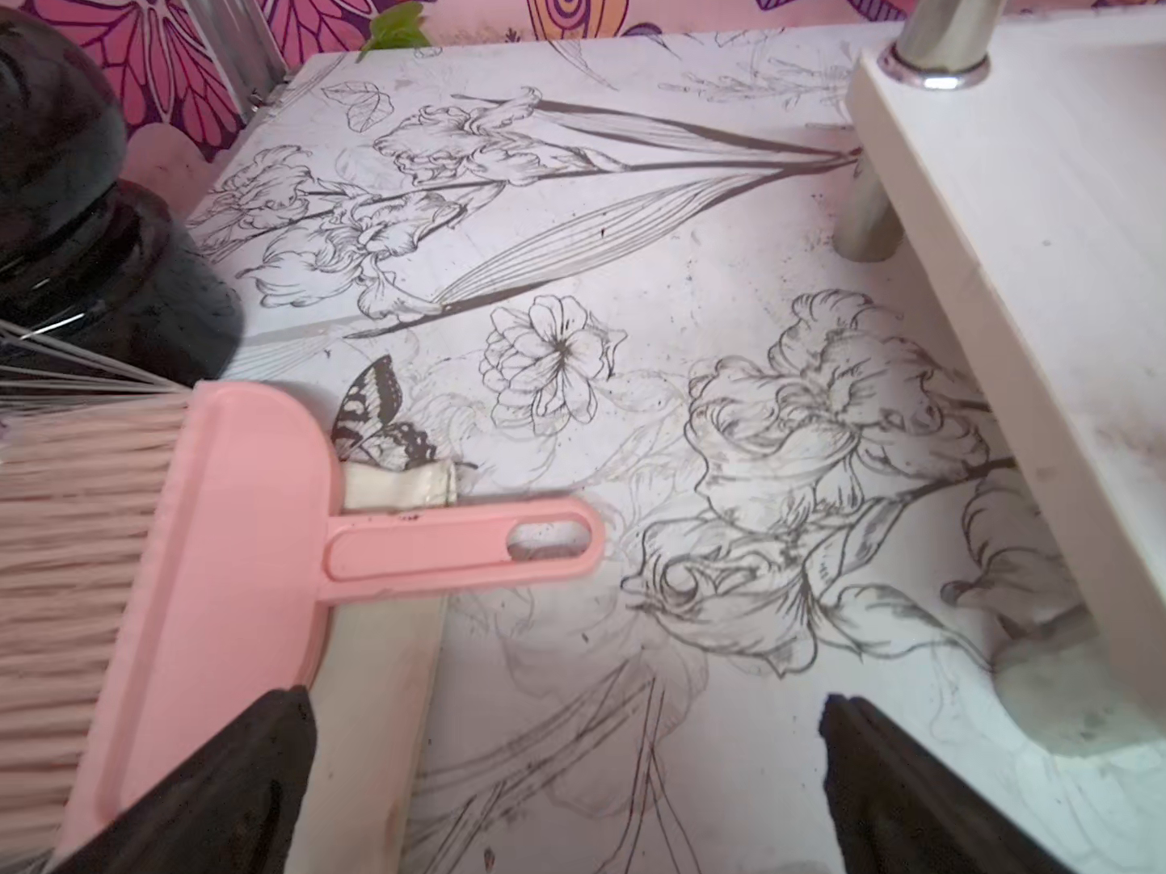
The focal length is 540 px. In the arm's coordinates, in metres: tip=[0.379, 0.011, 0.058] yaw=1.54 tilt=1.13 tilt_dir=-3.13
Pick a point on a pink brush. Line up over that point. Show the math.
Pink brush: at (221, 544)
Where the gripper would land: (586, 764)
Error right in the picture ≈ -0.102 m
Error up in the picture ≈ 0.050 m
Picture right, in the arm's axes = (cos(yaw), sin(yaw)) = (cos(1.54), sin(1.54)) = (0.031, 1.000)
Picture up, in the arm's axes = (-sin(yaw), cos(yaw)) = (-1.000, 0.031)
Move = error right * picture right + error up * picture up = -0.102 * (0.031, 1.000) + 0.050 * (-1.000, 0.031) = (-0.053, -0.100) m
New position = tip + move = (0.379, 0.011) + (-0.053, -0.100) = (0.326, -0.089) m
Length of the move = sqrt((-0.053)^2 + (-0.100)^2) = 0.113 m
Lined up before moving (within 0.02 m)? 0.113 >= 0.02, so no
